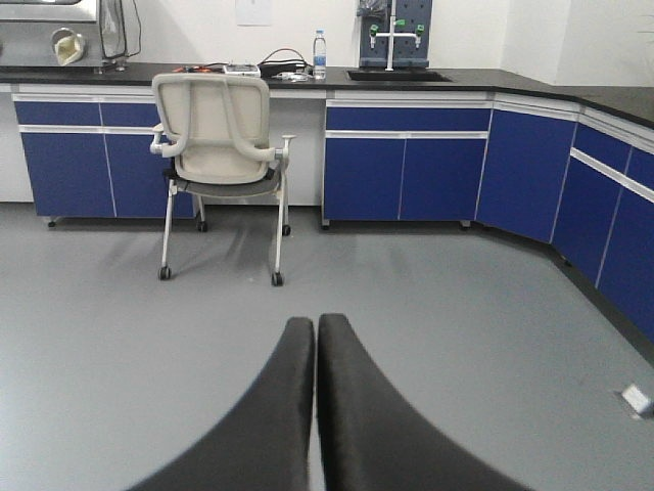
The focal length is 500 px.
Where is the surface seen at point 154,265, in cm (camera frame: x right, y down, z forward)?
(-72.2, 19.6, 226.4)

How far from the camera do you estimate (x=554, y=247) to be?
2360 millimetres

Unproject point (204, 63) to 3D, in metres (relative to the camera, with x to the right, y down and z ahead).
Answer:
(-0.646, -0.919, 2.948)

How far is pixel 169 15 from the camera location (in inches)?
111.85

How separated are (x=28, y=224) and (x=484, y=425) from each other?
2404 mm

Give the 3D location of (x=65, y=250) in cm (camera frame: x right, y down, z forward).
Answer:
(-118.1, 13.5, 239.8)

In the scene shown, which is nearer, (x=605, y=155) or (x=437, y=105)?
(x=605, y=155)

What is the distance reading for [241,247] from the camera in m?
2.45

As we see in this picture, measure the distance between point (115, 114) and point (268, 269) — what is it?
1.01m

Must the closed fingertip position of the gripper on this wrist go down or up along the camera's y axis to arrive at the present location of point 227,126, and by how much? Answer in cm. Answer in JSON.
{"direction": "up", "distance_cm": 38.6}

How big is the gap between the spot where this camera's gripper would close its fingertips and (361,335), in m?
1.73

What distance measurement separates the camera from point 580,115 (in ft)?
6.92

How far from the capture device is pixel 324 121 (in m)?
2.42

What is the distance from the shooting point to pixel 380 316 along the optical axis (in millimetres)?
1913

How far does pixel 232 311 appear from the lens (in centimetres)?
193.4

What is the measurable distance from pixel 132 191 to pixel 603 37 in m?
2.30

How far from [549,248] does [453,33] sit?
132.9 centimetres

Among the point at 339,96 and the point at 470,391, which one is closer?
the point at 470,391

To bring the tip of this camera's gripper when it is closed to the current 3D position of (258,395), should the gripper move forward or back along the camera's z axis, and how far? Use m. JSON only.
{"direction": "back", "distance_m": 0.038}

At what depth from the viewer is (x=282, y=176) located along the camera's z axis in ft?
7.04

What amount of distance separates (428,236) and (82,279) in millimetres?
1638

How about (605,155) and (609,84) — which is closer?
(605,155)

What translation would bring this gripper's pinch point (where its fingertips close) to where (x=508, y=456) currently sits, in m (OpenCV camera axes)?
(0.504, 0.586, 1.209)

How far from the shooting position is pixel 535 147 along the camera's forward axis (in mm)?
2287

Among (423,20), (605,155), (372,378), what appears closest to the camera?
(372,378)

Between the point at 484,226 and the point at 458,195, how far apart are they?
29.2 centimetres

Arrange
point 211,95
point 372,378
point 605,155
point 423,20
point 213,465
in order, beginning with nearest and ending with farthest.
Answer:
point 213,465 → point 372,378 → point 211,95 → point 605,155 → point 423,20
